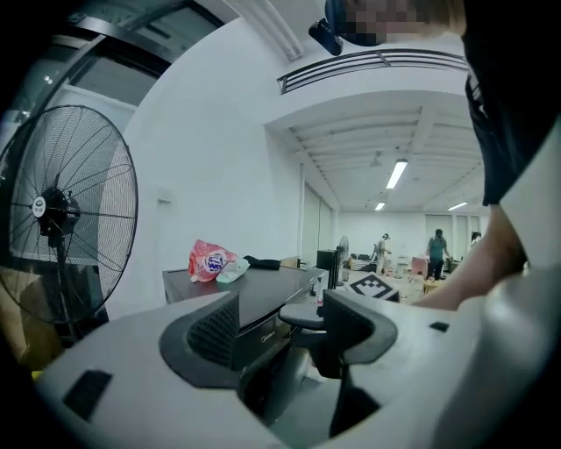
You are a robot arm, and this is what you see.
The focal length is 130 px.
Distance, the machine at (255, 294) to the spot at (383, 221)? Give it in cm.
537 centimetres

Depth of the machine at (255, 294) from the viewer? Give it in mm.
399 millimetres

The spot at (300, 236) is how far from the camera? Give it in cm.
229 centimetres

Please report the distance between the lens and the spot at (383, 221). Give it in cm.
416 centimetres

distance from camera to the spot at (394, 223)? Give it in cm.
398 centimetres

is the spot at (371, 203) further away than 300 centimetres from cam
yep

